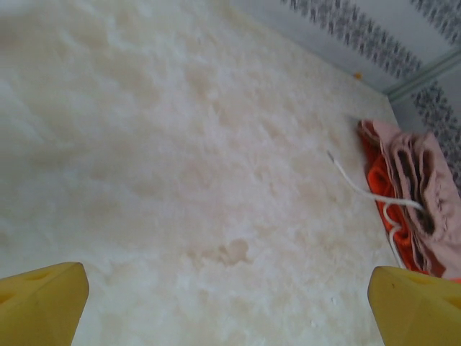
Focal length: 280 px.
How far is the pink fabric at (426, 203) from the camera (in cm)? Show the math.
Actual size: about 28.7 cm
Edges: (395, 126), (457, 277)
Size in pixels = sqrt((457 - 395)^2 + (277 - 126)^2) = 163 px
Distance from the camera = focal length * actual size / size in pixels = 280 * 28.7 / 163 = 49.3 cm
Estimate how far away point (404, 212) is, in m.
0.472
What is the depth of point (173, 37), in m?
0.374
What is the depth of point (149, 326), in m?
0.225
